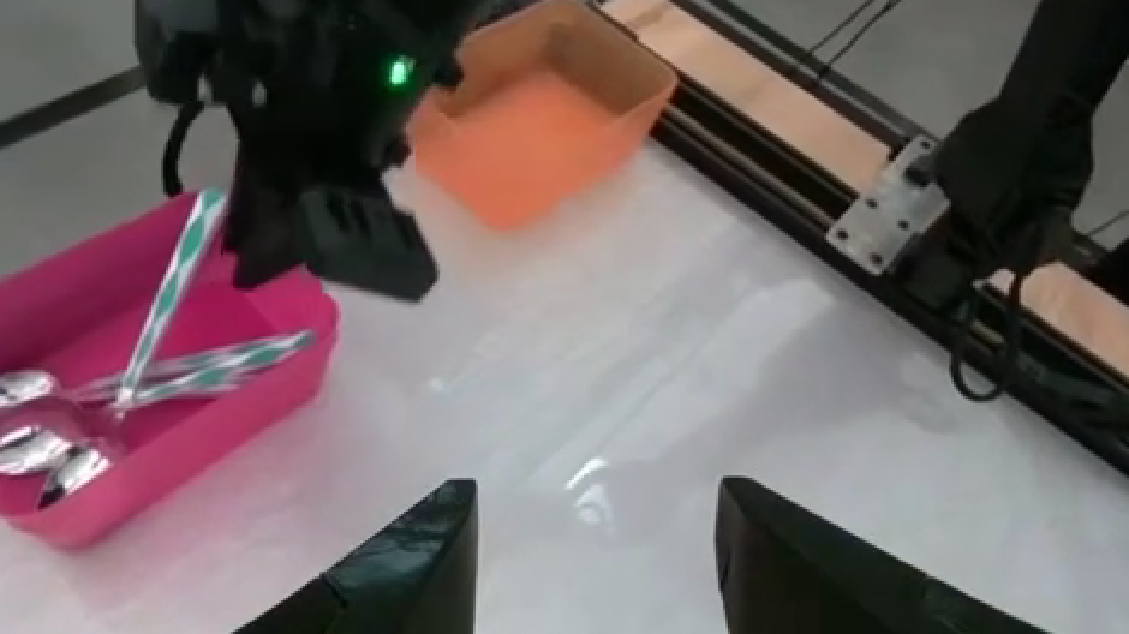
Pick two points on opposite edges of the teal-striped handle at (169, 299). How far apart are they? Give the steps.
True size ≈ 12.9 cm
Opposite edges: (123, 408), (216, 192)
Size in the image = √((216 − 123)² + (408 − 192)²) = 235 px
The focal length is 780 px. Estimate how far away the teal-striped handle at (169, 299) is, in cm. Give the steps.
Depth = focal length × true size / size in the image = 780 × 12.9 / 235 = 42.8 cm
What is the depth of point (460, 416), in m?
0.473
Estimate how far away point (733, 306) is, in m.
0.561
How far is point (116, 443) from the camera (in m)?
0.410
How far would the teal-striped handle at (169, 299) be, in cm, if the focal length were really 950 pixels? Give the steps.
Depth = focal length × true size / size in the image = 950 × 12.9 / 235 = 52.1 cm
